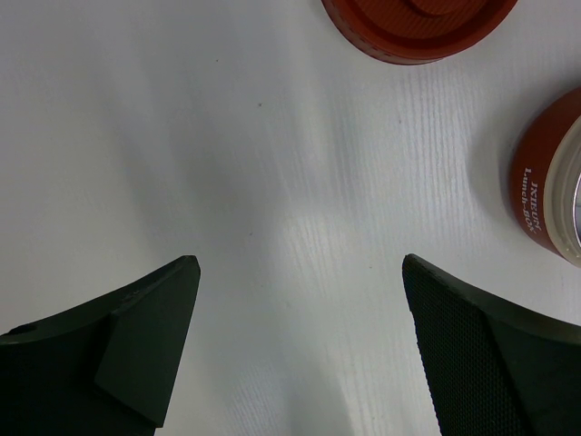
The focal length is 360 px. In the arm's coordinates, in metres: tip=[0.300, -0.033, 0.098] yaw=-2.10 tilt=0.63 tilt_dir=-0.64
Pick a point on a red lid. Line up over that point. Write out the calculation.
Red lid: pixel (408, 32)
Spot straight below the gripper: (289, 217)
Error right in the picture ≈ 0.066 m
Error up in the picture ≈ 0.106 m
Picture right, in the arm's axes = (cos(yaw), sin(yaw)) = (cos(-2.10), sin(-2.10)) = (-0.505, -0.863)
Picture up, in the arm's axes = (-sin(yaw), cos(yaw)) = (0.863, -0.505)
Move = error right × picture right + error up × picture up = 0.066 × (-0.505, -0.863) + 0.106 × (0.863, -0.505) = (0.058, -0.110) m
Target = tip + move = (0.300, -0.033) + (0.058, -0.110) = (0.358, -0.143) m
Length of the move = √(0.058² + (-0.110)²) = 0.124 m
Already lined up (within 0.02 m)? 0.124 ≥ 0.02, so no
